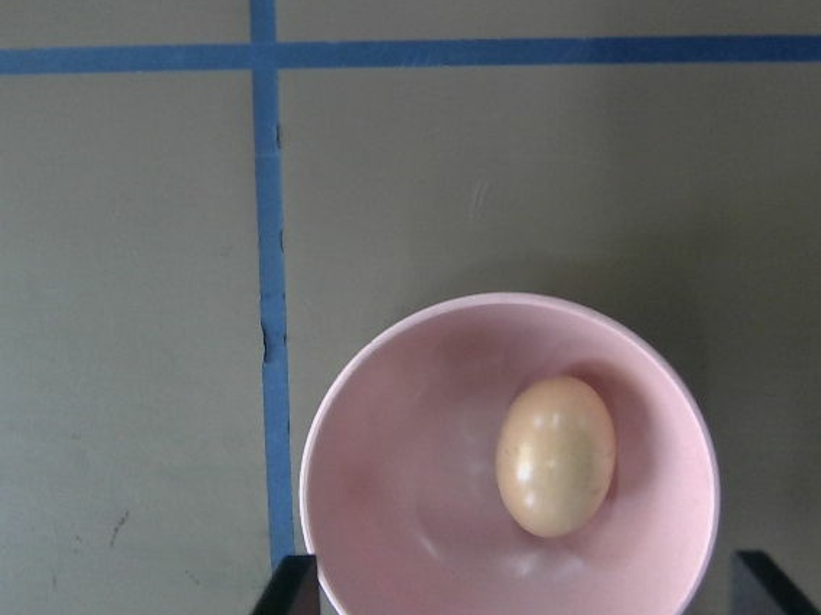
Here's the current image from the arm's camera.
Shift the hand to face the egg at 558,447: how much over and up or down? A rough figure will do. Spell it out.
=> Two centimetres to the right, one centimetre up
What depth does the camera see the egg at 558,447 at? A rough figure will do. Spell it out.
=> Twenty-three centimetres
